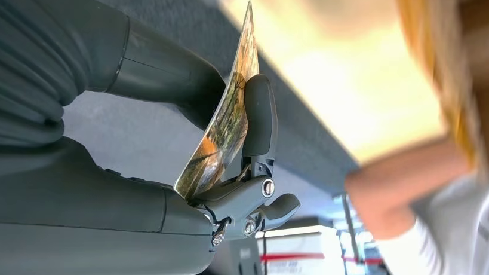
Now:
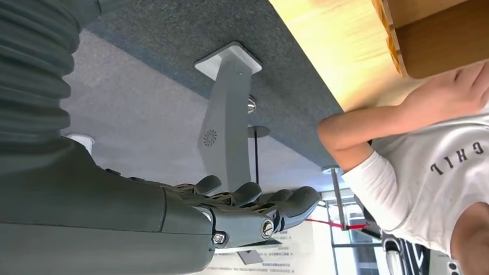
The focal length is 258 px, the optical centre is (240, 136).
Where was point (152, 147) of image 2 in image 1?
[154, 177]
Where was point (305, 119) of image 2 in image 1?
[313, 148]
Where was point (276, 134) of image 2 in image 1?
[283, 162]
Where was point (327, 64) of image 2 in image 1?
[339, 117]
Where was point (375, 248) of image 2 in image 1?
out of view
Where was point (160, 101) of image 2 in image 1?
[160, 132]
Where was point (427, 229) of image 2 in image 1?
out of view
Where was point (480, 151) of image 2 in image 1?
out of view
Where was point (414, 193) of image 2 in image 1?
[453, 262]
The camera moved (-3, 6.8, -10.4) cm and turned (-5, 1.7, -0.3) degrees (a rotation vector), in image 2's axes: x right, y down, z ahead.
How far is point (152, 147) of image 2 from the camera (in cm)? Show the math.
In image 1: (154, 177)
Lens distortion: small
Without the rotation = (154, 177) rotated by (5, -1.7, 0.3) degrees = (146, 154)
Shift in y = 154 - 147 = 7 px, too small to triangulate
Estimated depth ≈ 297.9 cm
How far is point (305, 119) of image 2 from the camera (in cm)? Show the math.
In image 1: (313, 148)
Lens distortion: small
Without the rotation = (313, 148) rotated by (5, -1.7, 0.3) degrees = (305, 126)
Shift in y = 126 - 119 = 7 px, too small to triangulate
Estimated depth ≈ 235.6 cm
